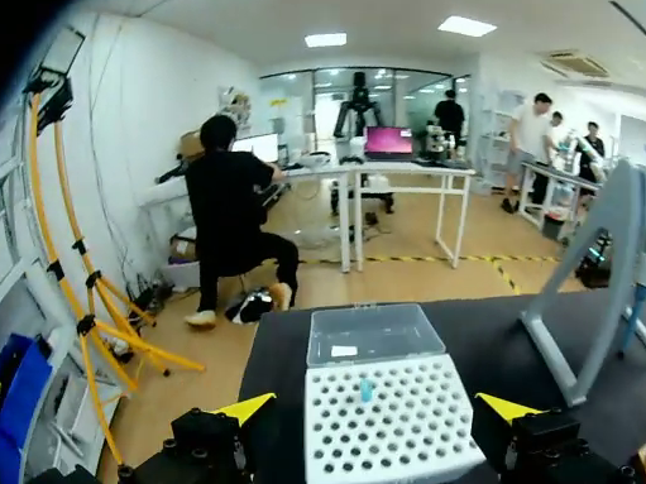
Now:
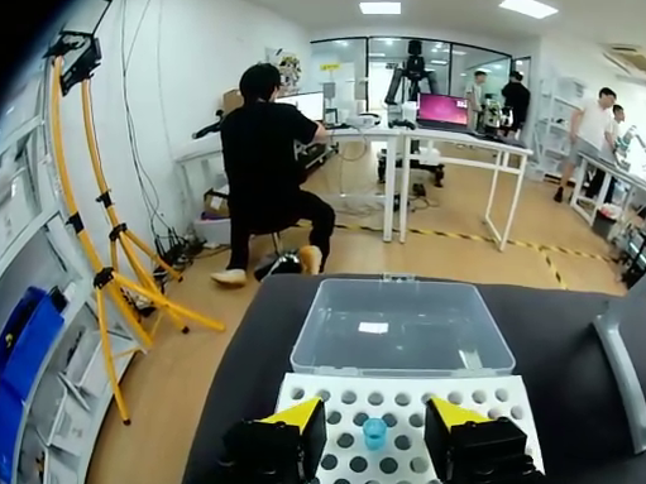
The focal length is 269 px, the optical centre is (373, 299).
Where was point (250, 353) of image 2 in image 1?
[265, 371]
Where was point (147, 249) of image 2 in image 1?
[121, 295]
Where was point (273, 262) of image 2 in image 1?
[242, 301]
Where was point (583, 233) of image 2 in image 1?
[533, 238]
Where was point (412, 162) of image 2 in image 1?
[363, 193]
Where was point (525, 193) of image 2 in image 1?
[473, 209]
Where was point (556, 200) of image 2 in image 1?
[506, 210]
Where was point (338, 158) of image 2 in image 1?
[291, 195]
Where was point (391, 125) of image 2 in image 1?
[341, 162]
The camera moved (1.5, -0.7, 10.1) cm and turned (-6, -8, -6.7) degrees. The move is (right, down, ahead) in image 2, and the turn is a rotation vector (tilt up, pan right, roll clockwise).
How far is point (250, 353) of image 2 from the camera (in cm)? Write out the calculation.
In image 1: (265, 371)
Lens distortion: too large to triangulate
Depth by eye ≈ 21.8 cm
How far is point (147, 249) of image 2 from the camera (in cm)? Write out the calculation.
In image 1: (121, 295)
Lens distortion: too large to triangulate
Depth by eye ≈ 111.6 cm
